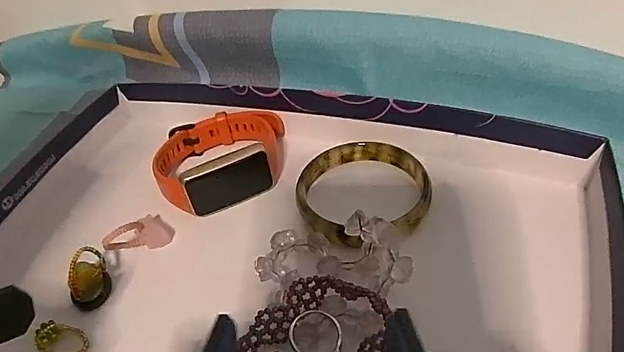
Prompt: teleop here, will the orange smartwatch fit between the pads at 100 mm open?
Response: yes

